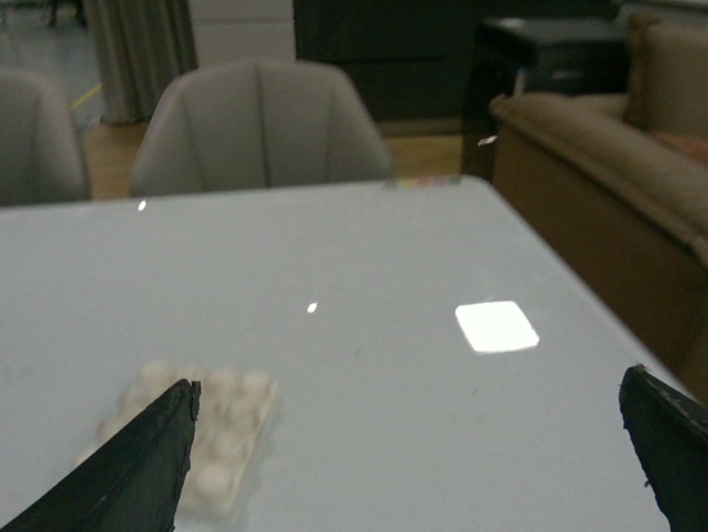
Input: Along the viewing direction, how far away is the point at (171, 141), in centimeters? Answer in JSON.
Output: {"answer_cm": 88.3}
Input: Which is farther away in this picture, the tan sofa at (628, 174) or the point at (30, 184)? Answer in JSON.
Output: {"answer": "tan sofa at (628, 174)"}
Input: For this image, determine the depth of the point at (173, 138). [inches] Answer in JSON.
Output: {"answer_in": 34.9}
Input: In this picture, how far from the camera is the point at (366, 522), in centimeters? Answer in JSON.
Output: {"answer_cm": 37.1}
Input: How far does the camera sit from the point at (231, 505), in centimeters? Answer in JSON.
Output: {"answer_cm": 37.7}
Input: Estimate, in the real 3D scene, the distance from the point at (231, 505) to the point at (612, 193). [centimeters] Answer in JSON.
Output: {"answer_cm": 107.2}
